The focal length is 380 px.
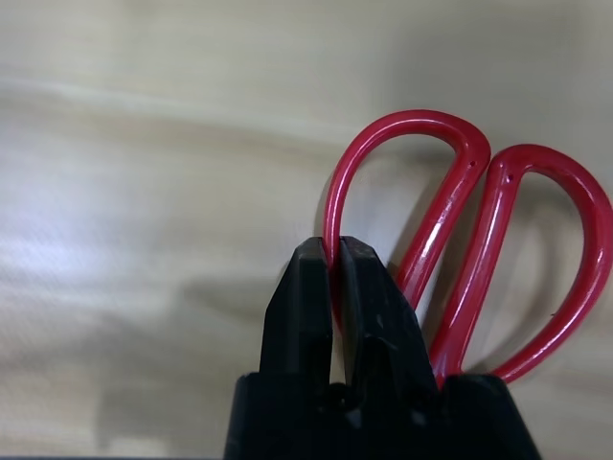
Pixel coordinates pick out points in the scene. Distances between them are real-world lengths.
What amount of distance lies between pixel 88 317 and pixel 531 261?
0.493 feet

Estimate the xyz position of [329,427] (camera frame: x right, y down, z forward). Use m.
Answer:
(0.004, 0.029, 0.056)

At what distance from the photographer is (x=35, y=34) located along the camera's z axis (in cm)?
15.3

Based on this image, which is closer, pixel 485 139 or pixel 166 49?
pixel 485 139

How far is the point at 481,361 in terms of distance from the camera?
0.407 ft

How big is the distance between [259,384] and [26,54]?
0.166m

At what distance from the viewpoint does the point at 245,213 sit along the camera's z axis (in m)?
0.134

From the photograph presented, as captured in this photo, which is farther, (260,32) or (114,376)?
(260,32)

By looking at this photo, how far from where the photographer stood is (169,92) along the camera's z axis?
0.146 meters

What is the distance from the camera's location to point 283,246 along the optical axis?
131 mm

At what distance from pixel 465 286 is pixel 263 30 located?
12.5 cm

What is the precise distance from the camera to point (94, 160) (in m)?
0.138

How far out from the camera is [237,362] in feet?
0.397

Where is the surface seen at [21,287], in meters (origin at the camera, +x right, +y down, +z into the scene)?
(-0.095, 0.018, 0.126)

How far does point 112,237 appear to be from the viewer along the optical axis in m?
0.131

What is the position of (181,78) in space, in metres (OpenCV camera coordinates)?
(-0.048, -0.060, 0.148)

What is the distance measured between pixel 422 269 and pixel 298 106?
77mm

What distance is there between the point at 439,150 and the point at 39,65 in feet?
0.520

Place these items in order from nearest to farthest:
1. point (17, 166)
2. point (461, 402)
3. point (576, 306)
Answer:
point (461, 402) → point (576, 306) → point (17, 166)

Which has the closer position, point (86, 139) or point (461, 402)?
point (461, 402)

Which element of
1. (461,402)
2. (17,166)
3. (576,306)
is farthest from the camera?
(17,166)

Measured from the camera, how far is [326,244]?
0.386 ft

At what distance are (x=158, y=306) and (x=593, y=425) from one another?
0.470ft
